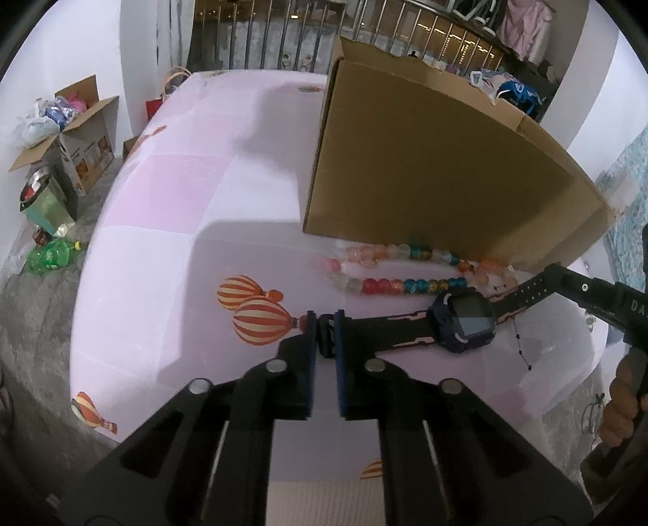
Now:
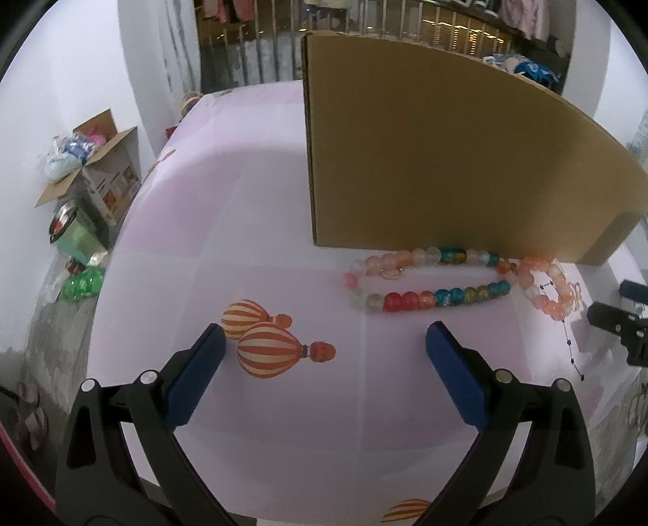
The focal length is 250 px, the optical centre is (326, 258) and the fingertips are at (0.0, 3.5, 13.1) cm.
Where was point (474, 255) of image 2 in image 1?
[438, 254]
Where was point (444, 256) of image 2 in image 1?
[413, 252]
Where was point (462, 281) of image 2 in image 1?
[427, 274]
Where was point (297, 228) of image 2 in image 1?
[287, 214]
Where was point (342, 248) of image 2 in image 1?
[327, 237]
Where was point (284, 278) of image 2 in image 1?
[275, 259]
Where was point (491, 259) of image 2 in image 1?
[453, 259]
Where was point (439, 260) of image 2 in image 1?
[408, 255]
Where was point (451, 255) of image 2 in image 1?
[419, 252]
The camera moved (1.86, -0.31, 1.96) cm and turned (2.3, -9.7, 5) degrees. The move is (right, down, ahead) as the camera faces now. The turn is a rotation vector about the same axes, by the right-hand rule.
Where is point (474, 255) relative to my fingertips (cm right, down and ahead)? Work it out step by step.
Match in image 1: (438, 254)
Lens distortion: too large to triangulate
Depth ≈ 13.6 cm
Right of the camera ≈ 9.2 cm
Down from the camera ≈ -0.1 cm
Offset = (right, down, depth) - fingertips = (9.2, -0.1, 13.6) - (0.0, 3.5, 13.1) = (9.2, -3.6, 0.5) cm
Between the fingers? no
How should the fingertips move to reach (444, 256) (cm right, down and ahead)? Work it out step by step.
Match in image 1: (413, 252)
Lens distortion: too large to triangulate
Depth ≈ 13.7 cm
Right of the camera ≈ 7.0 cm
Down from the camera ≈ -0.1 cm
Offset = (right, down, depth) - fingertips = (7.0, -0.1, 13.7) - (0.0, 3.5, 13.1) = (7.0, -3.6, 0.6) cm
Between the fingers? no
